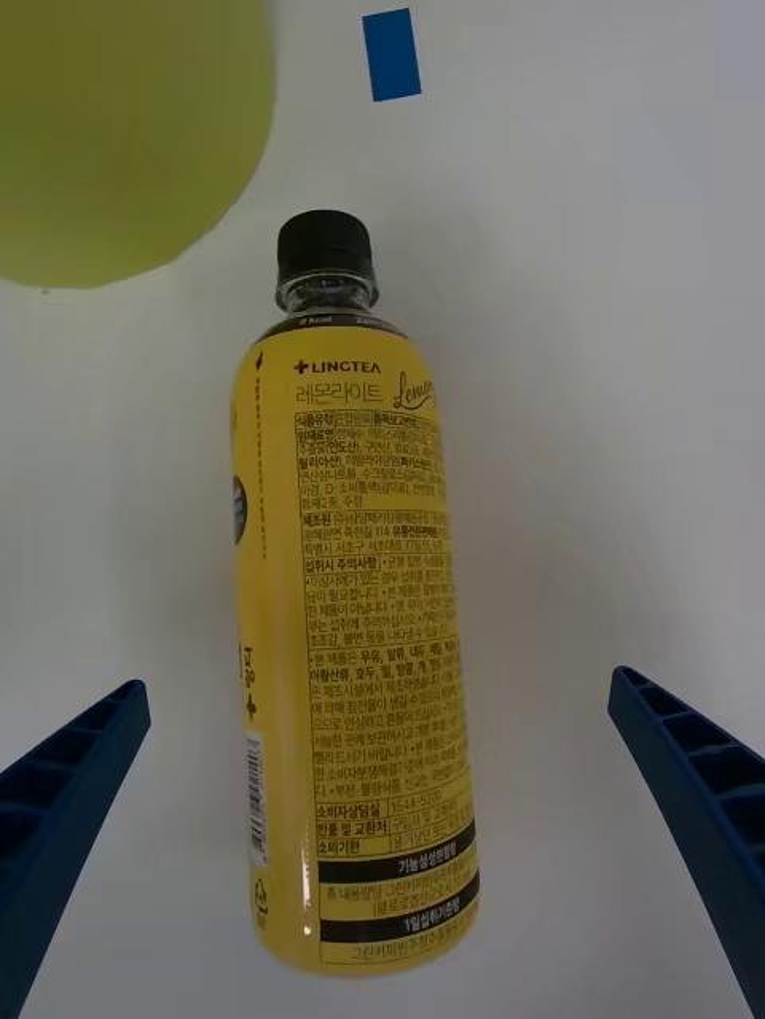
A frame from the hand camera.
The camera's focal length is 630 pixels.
the bottle depth estimate	15.4 centimetres.
the bottle tip-to-tip length	20.4 centimetres.
object width the bottle	5.9 centimetres.
straight-line distance the bottle near (x=359, y=637) to the light green bin near (x=112, y=129)	15.7 centimetres.
